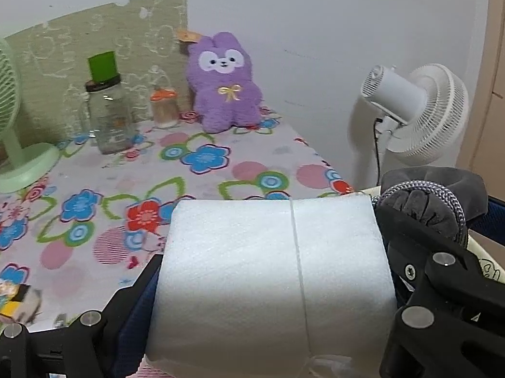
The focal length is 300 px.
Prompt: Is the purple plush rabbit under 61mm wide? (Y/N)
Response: N

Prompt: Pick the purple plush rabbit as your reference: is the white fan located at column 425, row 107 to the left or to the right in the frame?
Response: right

